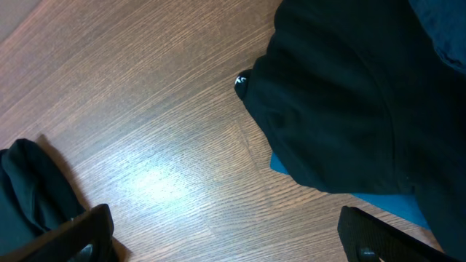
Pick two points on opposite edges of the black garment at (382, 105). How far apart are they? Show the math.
Actual size ≈ 14.2 cm
Opposite edges: (341, 192), (420, 25)
Apparent size = √((420 − 341)² + (192 − 25)²) = 185 px
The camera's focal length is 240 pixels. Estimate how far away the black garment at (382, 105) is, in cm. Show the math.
Depth = focal length × actual size ÷ apparent size = 240 × 14.2 ÷ 185 = 18.4 cm
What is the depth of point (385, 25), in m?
0.183
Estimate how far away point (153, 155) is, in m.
0.276
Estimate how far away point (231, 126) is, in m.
0.245
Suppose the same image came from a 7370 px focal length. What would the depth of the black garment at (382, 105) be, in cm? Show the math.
Depth = focal length × actual size ÷ apparent size = 7370 × 14.2 ÷ 185 = 565.7 cm
